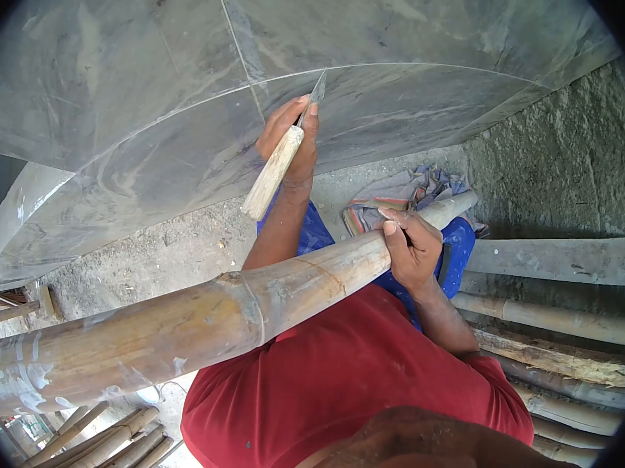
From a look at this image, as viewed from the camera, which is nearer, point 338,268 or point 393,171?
point 338,268

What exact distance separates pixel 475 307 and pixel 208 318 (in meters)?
0.721

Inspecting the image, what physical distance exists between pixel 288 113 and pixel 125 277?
3.627 feet

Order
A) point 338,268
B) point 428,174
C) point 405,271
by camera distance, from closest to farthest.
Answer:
point 338,268 → point 405,271 → point 428,174

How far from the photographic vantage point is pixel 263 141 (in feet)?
0.953

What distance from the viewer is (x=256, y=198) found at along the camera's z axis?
255 mm

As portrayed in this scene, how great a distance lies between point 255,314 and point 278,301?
0.073 feet

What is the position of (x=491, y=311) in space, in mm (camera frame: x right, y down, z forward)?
(509, 218, 511)

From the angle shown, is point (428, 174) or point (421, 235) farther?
point (428, 174)

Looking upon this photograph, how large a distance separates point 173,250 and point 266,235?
2.324 feet

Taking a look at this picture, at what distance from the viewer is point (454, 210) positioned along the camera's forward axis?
538 millimetres

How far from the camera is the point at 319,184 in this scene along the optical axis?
87.9 centimetres

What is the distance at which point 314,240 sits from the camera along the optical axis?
2.073 ft

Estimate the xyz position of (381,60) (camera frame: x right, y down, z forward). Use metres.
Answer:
(0.093, -0.228, 0.243)

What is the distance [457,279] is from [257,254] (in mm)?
534

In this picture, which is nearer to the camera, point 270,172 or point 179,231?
point 270,172

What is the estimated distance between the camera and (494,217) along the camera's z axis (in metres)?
0.769

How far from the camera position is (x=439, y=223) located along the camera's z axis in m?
0.443

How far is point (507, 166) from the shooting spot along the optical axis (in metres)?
0.614

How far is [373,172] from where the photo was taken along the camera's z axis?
2.883 ft

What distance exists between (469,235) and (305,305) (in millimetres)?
596

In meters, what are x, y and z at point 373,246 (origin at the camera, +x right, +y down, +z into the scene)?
(0.071, 0.015, 0.274)

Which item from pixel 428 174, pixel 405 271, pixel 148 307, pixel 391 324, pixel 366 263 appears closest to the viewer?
pixel 148 307
